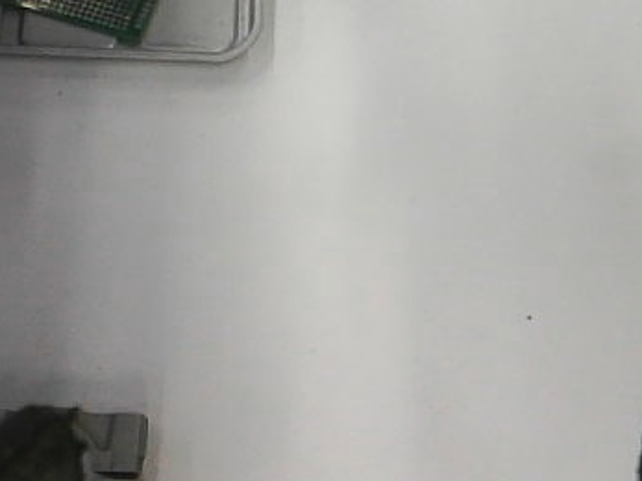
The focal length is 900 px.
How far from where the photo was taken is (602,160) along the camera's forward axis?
0.340m

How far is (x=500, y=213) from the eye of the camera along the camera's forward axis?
0.331 meters

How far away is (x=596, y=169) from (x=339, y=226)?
0.100 m

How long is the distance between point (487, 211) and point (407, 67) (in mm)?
66

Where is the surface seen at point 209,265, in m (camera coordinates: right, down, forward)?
(-0.039, 0.009, 0.320)

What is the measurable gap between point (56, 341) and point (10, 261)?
0.033 meters

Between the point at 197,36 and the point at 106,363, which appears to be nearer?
the point at 106,363

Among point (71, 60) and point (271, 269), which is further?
point (71, 60)

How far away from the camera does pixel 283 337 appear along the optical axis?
1.025 feet

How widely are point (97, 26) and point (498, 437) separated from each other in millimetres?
210

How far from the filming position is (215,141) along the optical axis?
13.26 inches

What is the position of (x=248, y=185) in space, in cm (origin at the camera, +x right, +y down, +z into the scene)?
(-2.6, -2.0, 33.1)

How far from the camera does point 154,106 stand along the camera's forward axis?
13.40 inches

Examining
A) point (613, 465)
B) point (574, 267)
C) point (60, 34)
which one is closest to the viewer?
point (613, 465)

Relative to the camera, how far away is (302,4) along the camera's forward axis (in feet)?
1.175

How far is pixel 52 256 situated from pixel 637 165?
216 millimetres

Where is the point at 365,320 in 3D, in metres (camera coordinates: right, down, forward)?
(0.016, 0.028, 0.315)

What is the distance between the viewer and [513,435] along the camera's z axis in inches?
11.94

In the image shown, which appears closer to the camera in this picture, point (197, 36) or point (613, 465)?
point (613, 465)

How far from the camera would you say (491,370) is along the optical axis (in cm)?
31.1

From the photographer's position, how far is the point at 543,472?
0.982 ft

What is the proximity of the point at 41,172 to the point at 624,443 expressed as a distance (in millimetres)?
224

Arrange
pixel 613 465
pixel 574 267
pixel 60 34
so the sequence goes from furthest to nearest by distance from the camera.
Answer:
pixel 60 34 → pixel 574 267 → pixel 613 465
